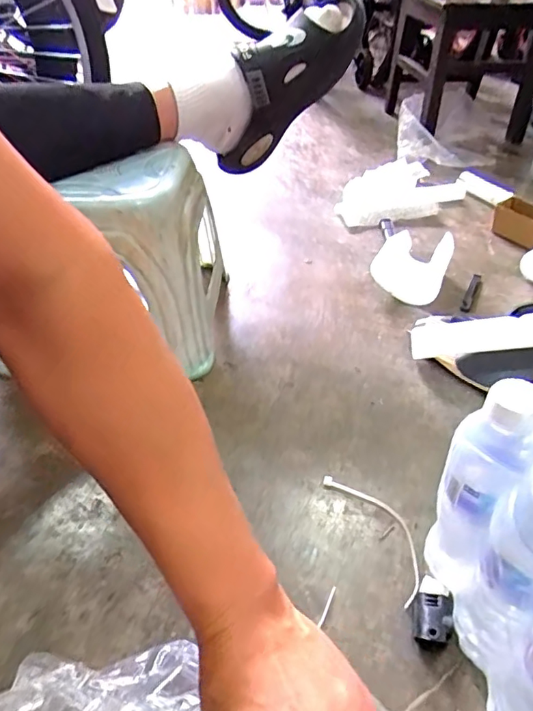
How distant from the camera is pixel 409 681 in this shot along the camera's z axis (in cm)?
40.4

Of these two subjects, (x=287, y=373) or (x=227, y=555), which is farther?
(x=287, y=373)

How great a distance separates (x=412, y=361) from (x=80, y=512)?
440mm

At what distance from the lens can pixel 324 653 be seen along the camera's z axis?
0.30 meters

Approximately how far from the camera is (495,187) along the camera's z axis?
104.2cm

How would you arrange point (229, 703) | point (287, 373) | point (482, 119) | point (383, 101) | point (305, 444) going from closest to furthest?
point (229, 703) → point (305, 444) → point (287, 373) → point (482, 119) → point (383, 101)

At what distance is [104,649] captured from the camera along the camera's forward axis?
0.42 m

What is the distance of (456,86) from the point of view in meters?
1.53

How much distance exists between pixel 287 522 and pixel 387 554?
3.81 inches

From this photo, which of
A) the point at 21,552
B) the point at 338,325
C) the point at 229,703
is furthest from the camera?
the point at 338,325

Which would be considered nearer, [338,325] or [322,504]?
[322,504]

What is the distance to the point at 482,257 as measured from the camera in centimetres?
89.6

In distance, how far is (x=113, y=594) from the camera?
45.5 centimetres

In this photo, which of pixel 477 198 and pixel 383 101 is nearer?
pixel 477 198

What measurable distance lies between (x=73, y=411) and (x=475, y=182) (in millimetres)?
1016

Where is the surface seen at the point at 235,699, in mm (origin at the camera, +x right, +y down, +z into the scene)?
(-16, 181, 276)

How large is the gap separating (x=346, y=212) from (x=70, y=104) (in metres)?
0.56

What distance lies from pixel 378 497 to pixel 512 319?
29.5cm

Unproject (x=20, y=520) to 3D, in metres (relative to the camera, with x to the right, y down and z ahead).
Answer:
(-0.240, 0.161, 0.510)

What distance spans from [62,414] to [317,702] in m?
0.20

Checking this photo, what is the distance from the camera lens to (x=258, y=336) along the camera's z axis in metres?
0.73

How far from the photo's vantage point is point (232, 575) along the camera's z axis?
30.1 centimetres

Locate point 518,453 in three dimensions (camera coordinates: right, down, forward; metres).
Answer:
(0.163, 0.063, 0.336)
